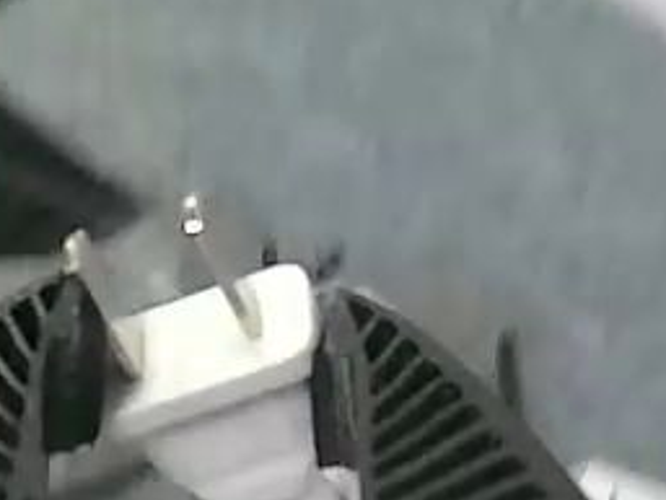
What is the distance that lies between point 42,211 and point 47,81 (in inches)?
8.67

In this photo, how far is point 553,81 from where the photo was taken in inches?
17.76

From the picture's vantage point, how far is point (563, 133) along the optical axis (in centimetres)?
43.6

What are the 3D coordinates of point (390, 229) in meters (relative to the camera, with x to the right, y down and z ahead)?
(0.019, -0.007, 0.386)

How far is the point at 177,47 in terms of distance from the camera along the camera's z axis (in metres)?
0.40

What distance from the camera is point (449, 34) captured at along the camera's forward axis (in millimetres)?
448

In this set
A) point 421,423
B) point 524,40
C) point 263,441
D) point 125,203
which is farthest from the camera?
point 524,40

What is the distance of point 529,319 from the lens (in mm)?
383

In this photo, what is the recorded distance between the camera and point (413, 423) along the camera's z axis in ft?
0.35

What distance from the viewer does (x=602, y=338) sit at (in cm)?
38.8

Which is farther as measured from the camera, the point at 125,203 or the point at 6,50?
the point at 6,50

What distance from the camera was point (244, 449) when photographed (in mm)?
127

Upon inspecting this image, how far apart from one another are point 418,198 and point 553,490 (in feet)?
1.00

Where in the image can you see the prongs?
(193, 226)

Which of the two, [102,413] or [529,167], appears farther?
[529,167]

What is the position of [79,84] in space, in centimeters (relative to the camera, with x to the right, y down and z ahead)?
(-8.4, -5.4, 38.0)

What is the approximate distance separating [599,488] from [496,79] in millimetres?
172

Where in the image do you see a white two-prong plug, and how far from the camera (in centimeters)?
(218, 395), 11.7 centimeters
